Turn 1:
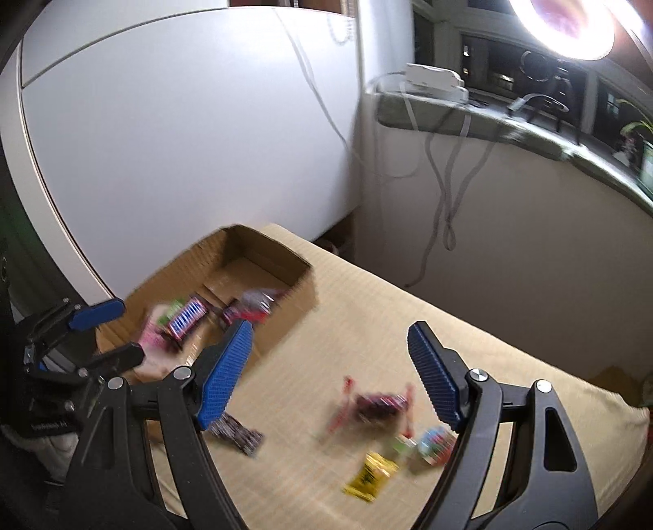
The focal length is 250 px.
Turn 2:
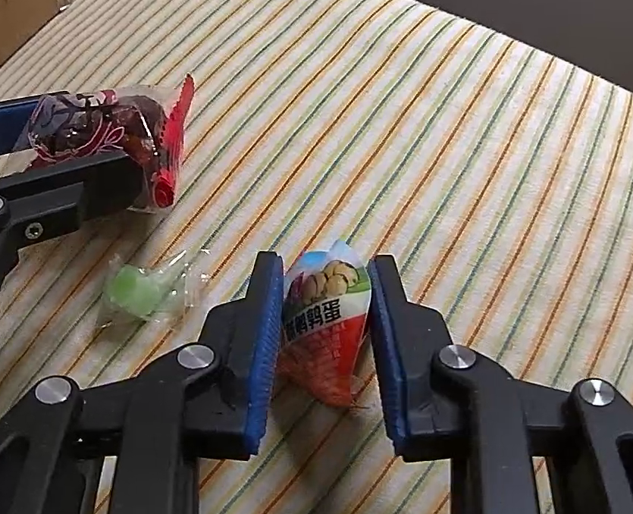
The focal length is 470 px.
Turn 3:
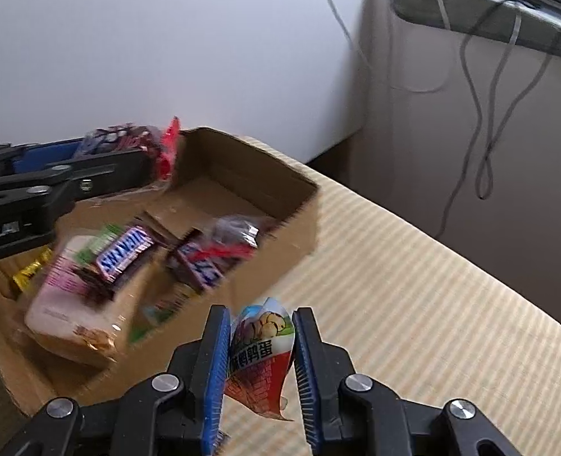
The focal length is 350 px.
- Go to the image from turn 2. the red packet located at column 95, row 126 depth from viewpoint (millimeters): 124
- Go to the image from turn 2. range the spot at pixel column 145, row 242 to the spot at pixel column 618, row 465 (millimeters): 145
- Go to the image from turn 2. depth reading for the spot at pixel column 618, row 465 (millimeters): 56
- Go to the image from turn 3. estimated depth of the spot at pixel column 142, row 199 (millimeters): 324
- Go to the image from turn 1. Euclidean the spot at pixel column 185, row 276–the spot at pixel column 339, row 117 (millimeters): 442
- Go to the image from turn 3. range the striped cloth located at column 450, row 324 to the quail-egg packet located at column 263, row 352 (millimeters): 188
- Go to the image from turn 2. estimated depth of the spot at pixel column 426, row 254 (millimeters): 139
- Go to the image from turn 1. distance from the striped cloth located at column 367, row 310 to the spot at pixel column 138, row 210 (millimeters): 334
